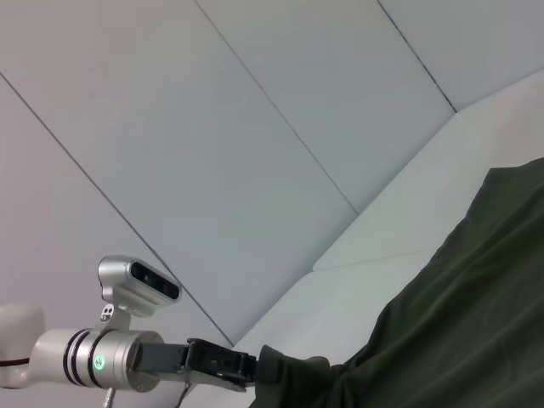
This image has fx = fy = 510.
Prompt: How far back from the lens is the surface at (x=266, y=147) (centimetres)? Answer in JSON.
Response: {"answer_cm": 107.8}

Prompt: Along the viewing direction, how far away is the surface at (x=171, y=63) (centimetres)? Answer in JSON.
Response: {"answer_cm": 103.4}

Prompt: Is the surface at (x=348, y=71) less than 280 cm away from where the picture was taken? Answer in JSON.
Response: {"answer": true}

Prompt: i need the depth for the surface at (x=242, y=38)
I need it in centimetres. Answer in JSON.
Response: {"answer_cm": 109.9}

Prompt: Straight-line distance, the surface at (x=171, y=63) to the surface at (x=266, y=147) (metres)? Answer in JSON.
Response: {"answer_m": 0.253}

